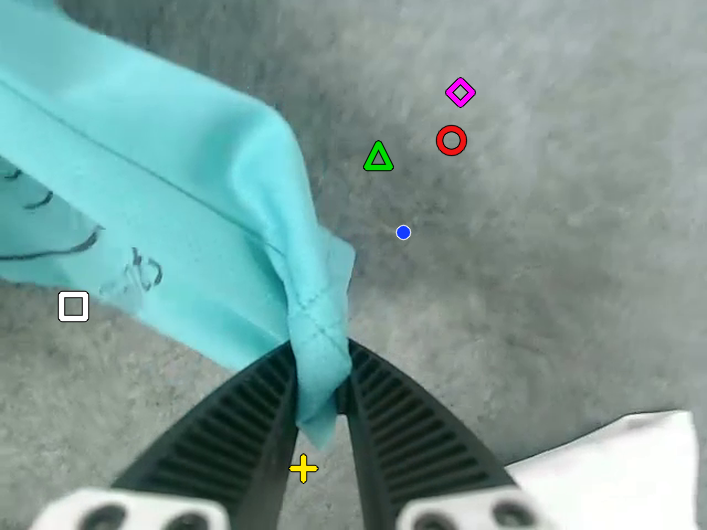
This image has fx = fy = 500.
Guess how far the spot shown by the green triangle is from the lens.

268 mm

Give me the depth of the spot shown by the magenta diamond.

272 mm

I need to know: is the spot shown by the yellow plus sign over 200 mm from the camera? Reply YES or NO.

YES

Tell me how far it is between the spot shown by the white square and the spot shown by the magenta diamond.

230 mm

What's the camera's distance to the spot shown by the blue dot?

274 mm

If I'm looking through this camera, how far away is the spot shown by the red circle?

274 mm

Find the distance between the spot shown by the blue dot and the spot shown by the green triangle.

44 mm

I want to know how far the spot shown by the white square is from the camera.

250 mm

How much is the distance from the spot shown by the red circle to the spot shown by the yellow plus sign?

201 mm

